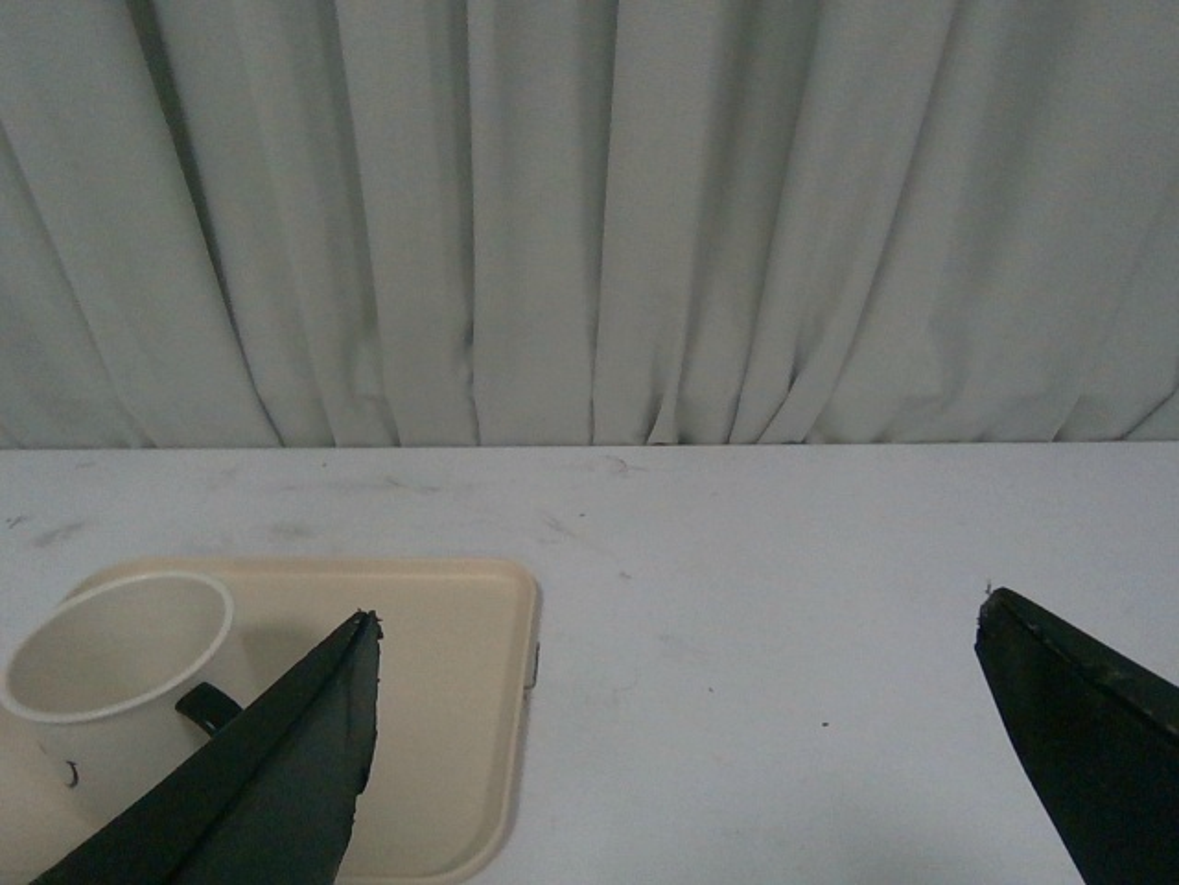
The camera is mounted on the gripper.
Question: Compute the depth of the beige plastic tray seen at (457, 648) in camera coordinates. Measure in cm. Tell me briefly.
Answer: Roughly 44.5 centimeters from the viewpoint.

